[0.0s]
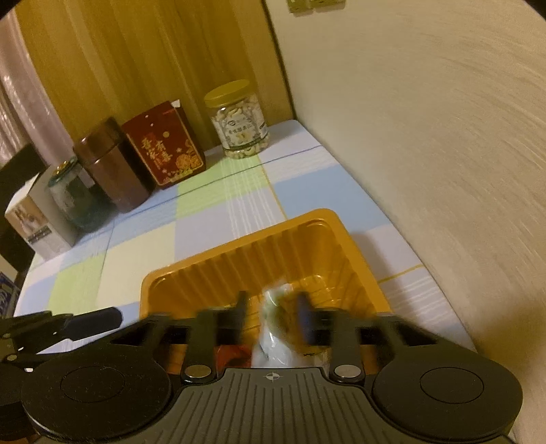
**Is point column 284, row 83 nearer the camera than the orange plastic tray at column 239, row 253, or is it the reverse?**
the orange plastic tray at column 239, row 253

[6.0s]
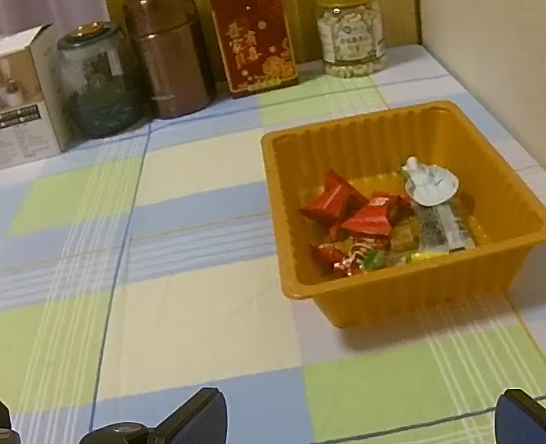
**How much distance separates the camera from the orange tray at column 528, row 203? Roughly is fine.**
17 inches

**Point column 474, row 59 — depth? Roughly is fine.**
29 inches

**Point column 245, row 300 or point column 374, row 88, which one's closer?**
point column 245, row 300

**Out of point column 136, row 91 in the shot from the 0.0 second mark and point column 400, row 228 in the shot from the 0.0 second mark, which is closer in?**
point column 400, row 228 in the shot from the 0.0 second mark

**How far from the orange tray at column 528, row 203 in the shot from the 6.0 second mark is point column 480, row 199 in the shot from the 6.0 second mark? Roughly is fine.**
3 inches

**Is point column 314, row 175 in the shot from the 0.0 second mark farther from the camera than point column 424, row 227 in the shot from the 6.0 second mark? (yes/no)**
no

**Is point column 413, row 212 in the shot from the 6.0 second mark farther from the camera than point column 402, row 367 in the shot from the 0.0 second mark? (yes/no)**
yes

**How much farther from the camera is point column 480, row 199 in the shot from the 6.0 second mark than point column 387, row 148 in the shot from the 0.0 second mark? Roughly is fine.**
11 inches

